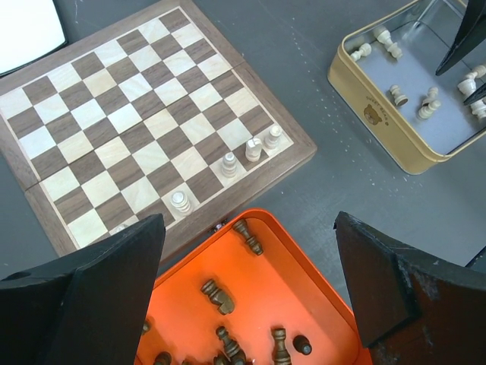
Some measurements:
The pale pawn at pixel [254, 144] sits 298 millimetres from the camera.
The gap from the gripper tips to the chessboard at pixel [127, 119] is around 249 millimetres.
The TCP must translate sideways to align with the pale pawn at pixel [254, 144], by 5 millimetres to the right.
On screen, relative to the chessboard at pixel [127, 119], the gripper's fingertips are lower.
